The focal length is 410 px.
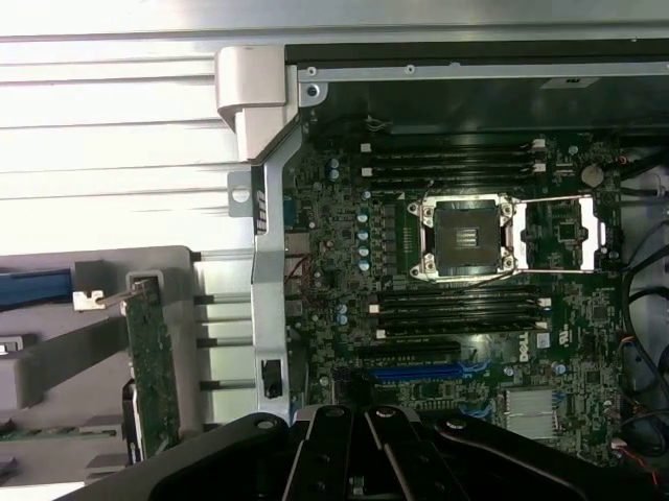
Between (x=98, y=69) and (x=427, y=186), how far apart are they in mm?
310

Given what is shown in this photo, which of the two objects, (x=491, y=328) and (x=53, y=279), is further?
(x=491, y=328)

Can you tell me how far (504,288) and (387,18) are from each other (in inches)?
10.33

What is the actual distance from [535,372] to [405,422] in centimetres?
31.5

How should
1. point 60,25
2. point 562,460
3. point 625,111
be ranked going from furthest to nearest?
point 60,25
point 625,111
point 562,460

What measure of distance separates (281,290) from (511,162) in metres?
0.25

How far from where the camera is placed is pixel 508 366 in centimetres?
36.5

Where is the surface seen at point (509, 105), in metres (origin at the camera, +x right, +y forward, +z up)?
(0.122, 0.284, 0.104)

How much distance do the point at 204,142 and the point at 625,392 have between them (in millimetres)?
444

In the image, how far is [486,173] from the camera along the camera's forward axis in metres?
0.36

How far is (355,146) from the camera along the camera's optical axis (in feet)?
1.15

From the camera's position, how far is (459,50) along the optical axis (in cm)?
20.7

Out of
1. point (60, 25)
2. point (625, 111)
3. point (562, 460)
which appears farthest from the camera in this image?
point (60, 25)

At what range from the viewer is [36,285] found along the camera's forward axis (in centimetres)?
28.9

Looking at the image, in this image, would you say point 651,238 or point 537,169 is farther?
point 651,238

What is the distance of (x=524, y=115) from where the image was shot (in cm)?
31.1

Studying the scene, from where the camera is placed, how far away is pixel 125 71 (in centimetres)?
36.5

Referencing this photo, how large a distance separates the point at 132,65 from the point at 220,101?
218 mm

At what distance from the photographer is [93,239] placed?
1.212ft

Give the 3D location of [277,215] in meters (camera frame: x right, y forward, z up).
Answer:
(-0.030, 0.221, 0.021)

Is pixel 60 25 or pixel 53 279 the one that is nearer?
pixel 53 279

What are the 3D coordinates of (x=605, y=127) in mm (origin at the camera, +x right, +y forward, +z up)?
(236, 353, 111)

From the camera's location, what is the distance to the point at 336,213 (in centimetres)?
35.5
